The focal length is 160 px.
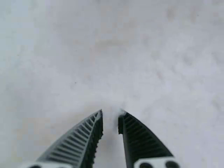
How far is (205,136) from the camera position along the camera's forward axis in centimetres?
13.5

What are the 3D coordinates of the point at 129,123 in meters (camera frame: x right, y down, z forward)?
(0.015, 0.030, 0.116)

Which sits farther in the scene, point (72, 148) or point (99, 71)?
point (99, 71)

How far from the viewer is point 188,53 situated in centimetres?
14.0

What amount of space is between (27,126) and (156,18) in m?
0.161

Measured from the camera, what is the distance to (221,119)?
0.134 meters

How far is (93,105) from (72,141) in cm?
5.8

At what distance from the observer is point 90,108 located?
6.04 inches

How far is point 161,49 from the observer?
0.144m

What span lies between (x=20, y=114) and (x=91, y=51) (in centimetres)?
9.5

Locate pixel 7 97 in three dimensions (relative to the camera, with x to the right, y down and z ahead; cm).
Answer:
(-10.2, 1.5, 16.1)

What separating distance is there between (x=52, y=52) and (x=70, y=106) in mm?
57

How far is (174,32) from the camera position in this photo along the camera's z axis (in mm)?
142

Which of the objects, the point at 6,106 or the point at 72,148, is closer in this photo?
the point at 72,148

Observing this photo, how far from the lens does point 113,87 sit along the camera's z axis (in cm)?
15.0

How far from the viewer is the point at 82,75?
15.4cm
